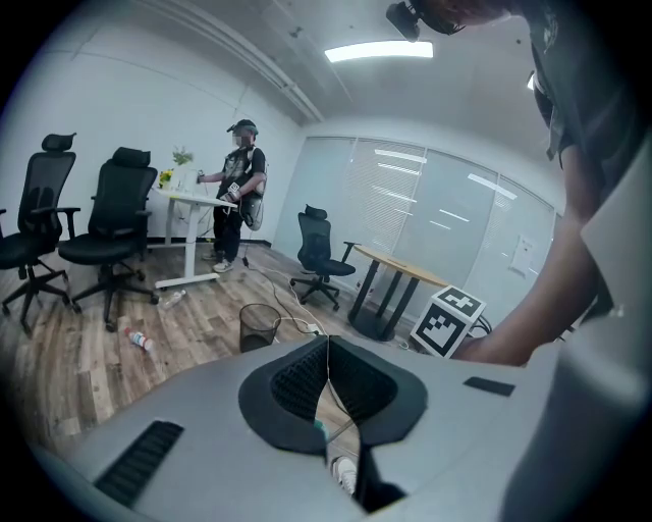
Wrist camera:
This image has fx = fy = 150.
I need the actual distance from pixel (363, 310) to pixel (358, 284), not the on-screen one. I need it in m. Approximately 0.41 m.
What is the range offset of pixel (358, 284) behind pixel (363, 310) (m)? My estimate is 0.30 m.
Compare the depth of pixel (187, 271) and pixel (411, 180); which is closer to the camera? Pixel (187, 271).
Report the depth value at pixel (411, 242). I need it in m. Approximately 1.94 m.
